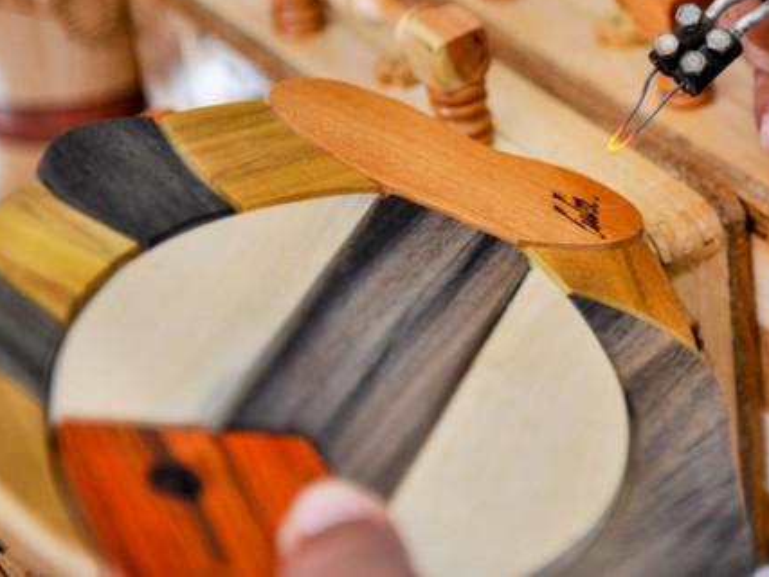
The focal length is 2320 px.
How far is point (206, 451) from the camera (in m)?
0.56
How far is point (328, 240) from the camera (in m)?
0.62
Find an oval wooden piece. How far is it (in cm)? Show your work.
Pixel: (463, 184)
Edges: (269, 94), (633, 238)
Size in the image = sqrt((633 - 269)^2 + (238 - 94)^2) = 391 px
Actual size: about 10.9 cm
Depth = focal length * actual size / size in the image = 2320 * 10.9 / 391 = 64.7 cm
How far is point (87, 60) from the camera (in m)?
0.86
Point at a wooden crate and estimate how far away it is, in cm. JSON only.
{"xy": [537, 125], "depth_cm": 72.0}
